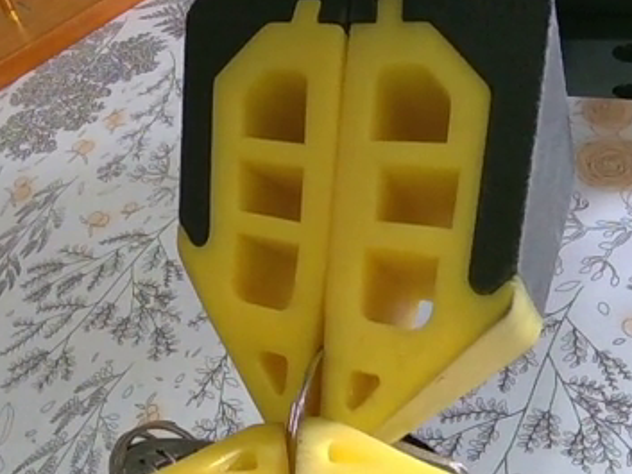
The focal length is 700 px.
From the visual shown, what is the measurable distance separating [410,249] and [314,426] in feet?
0.084

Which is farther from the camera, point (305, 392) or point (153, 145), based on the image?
point (153, 145)

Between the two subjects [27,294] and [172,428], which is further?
[27,294]

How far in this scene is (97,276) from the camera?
35.3cm

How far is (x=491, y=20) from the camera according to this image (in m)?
0.086

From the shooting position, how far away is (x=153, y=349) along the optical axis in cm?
31.8

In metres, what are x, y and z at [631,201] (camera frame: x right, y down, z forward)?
(0.147, -0.017, 0.333)

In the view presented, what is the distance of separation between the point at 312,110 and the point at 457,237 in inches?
1.05

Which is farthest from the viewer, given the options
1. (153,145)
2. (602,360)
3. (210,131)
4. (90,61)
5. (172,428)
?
(90,61)

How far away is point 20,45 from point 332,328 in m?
0.475

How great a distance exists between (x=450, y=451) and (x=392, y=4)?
212 mm

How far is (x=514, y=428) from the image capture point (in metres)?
0.270

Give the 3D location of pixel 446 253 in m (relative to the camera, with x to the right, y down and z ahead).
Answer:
(0.017, 0.002, 0.090)

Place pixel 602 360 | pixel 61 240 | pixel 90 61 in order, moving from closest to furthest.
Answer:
pixel 602 360 → pixel 61 240 → pixel 90 61

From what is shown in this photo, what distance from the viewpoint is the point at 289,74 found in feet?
0.324

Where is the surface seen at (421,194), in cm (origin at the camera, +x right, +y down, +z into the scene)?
(1.4, -0.6, 9.6)

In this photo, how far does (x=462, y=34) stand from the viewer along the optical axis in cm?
8.8

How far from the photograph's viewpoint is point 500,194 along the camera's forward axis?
8.7 centimetres

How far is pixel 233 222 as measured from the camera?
0.342 ft

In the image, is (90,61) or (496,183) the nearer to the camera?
(496,183)

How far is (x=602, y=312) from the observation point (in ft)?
0.974

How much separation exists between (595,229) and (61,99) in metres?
0.345
